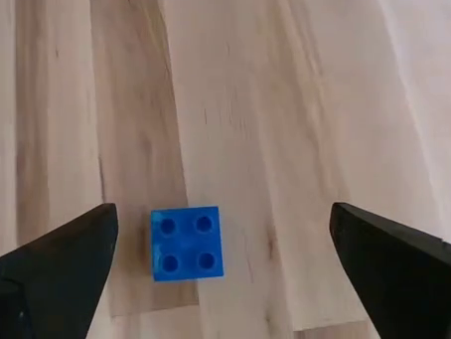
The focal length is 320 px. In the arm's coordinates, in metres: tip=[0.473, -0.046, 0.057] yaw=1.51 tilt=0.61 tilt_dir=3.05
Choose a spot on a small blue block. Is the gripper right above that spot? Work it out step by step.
Small blue block: pixel (186, 242)
Spot straight below the gripper: (219, 223)
Error right in the picture: about -0.015 m
Error up in the picture: about -0.008 m
Picture right, in the arm's axes = (cos(yaw), sin(yaw)) = (cos(1.51), sin(1.51)) = (0.061, 0.998)
Picture up, in the arm's axes = (-sin(yaw), cos(yaw)) = (-0.998, 0.061)
Move = error right * picture right + error up * picture up = -0.015 * (0.061, 0.998) + (-0.008) * (-0.998, 0.061) = (0.007, -0.015) m
Target = tip + move = (0.473, -0.046) + (0.007, -0.015) = (0.480, -0.061) m
Distance to move = sqrt(0.007^2 + (-0.015)^2) = 0.017 m
Lined up (within 0.02 m)? 0.017 < 0.02, so yes
